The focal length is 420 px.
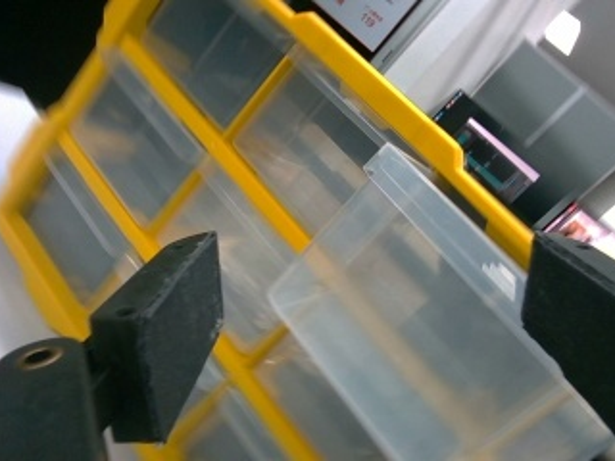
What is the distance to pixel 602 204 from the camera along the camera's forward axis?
2.22 metres

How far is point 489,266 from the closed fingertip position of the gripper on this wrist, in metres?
0.04

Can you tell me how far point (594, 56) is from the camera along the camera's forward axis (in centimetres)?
205.1

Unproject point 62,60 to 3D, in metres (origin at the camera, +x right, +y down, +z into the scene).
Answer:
(-0.844, -0.589, 1.499)

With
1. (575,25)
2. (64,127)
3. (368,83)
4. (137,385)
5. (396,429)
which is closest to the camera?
(137,385)

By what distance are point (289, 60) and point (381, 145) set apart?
84mm

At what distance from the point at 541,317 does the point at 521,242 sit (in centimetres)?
13.5

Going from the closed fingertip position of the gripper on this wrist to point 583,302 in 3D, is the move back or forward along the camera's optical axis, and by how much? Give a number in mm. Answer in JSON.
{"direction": "back", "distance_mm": 40}

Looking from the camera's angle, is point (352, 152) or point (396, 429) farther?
point (352, 152)

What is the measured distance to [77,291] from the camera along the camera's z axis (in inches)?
14.02

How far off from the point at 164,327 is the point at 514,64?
6.952ft

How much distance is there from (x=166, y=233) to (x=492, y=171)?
164.2 cm

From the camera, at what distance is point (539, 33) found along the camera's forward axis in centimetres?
189.7

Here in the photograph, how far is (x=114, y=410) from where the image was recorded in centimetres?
6.8

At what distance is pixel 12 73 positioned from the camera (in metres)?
1.44

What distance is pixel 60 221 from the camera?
0.37 meters

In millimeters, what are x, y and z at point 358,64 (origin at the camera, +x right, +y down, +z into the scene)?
(30, -98, 245)

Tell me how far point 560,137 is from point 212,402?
1.92m

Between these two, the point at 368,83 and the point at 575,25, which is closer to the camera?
the point at 368,83

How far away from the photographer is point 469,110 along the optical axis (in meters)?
1.70

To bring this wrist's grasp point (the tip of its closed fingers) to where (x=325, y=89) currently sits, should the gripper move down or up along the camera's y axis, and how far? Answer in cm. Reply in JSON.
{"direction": "up", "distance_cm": 9.0}

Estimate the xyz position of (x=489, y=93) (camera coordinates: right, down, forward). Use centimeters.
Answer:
(83.3, -63.0, 185.1)

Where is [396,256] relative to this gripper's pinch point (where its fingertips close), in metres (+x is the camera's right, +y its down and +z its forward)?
(0.016, 0.003, 0.038)

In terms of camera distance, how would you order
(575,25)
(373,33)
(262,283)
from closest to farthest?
1. (262,283)
2. (373,33)
3. (575,25)

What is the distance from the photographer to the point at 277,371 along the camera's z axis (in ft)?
0.90

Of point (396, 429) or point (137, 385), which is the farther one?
point (396, 429)

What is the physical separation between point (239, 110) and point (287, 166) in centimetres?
5.5
